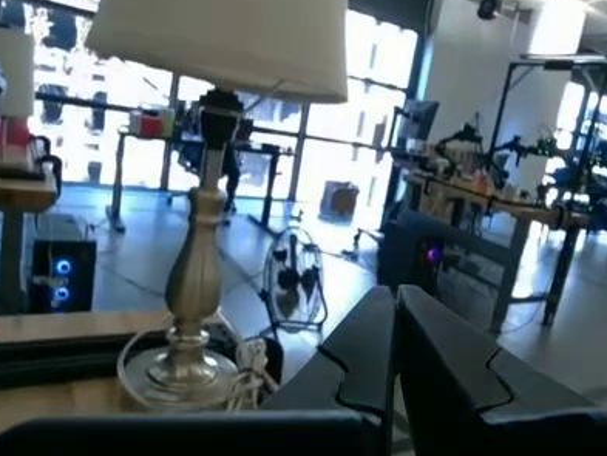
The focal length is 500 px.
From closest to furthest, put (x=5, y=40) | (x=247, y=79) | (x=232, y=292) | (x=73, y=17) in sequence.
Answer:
(x=247, y=79), (x=5, y=40), (x=232, y=292), (x=73, y=17)

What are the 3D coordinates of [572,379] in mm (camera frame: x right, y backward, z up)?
(1502, -2650, -848)

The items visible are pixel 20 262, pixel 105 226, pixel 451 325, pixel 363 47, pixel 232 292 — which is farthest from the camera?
pixel 363 47

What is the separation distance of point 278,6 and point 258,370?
386 mm

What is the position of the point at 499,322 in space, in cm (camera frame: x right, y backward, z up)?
(130.3, -320.9, -62.6)

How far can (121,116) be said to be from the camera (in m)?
4.596

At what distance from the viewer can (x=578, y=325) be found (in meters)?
3.503

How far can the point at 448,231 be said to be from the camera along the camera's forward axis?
11.524 feet

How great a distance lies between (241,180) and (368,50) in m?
1.906

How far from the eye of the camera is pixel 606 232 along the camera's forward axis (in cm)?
541.2

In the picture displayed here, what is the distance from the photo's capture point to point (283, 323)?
2.592 m

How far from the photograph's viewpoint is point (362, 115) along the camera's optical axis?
5.275 metres

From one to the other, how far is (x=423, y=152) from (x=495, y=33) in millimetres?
2226

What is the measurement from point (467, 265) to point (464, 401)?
12.004ft

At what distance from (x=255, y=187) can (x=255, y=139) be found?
468mm

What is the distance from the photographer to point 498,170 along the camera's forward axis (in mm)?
3592

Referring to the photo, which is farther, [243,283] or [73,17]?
[73,17]

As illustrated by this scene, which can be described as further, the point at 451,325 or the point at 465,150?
the point at 465,150

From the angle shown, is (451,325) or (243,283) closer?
(451,325)

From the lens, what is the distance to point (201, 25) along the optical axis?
0.426m

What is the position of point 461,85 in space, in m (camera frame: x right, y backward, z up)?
(1.680, -5.181, 1.512)

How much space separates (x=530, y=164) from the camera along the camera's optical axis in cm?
369.5

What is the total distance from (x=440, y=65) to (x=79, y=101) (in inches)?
136.04
